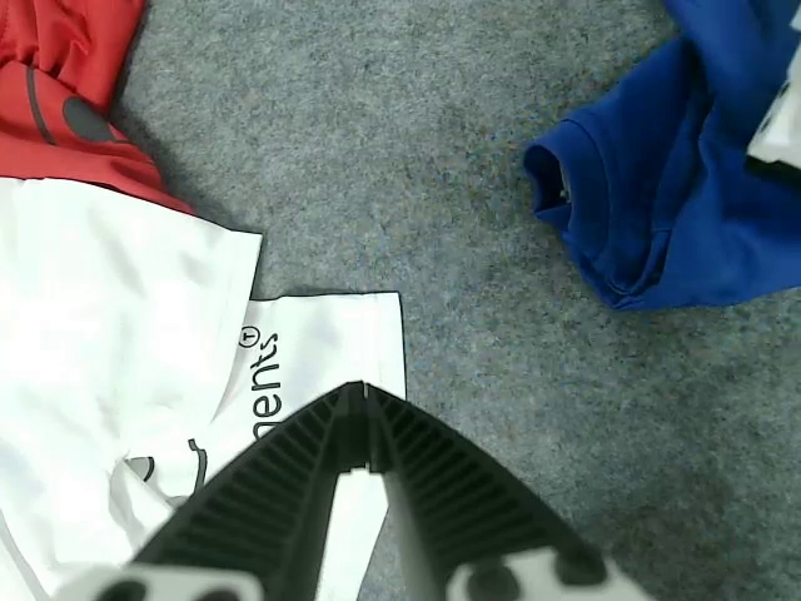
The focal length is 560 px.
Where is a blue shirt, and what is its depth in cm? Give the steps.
Pixel: (663, 213)
Endpoints: (662, 46), (662, 307)
Apparent span = 307 - 46 = 261 px
Real span ~ 11.4 cm
Depth = focal length * real span / apparent span = 560 * 11.4 / 261 = 24.5 cm
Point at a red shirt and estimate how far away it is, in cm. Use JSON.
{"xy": [63, 75], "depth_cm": 30.0}
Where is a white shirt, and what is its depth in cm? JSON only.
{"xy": [114, 339], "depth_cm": 25.9}
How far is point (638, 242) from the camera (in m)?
0.247
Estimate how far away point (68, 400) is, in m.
0.253
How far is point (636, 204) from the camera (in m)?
0.246
